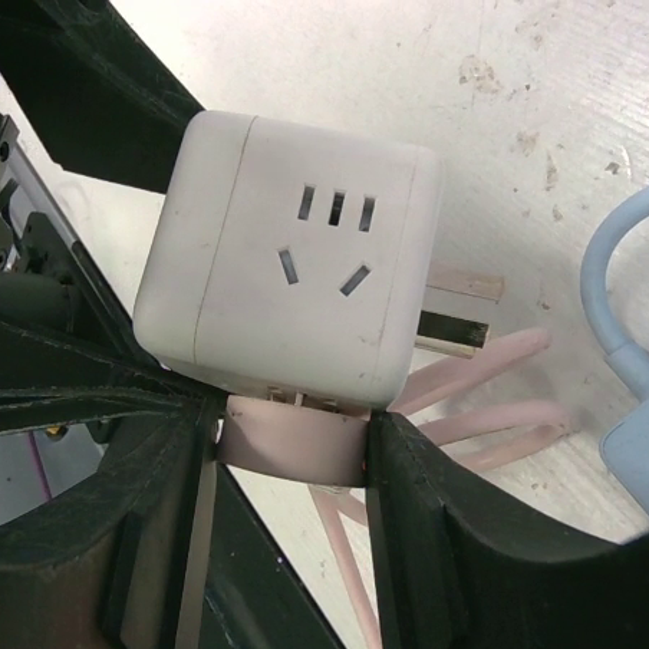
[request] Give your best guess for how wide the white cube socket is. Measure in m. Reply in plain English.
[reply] It measures about 0.056 metres.
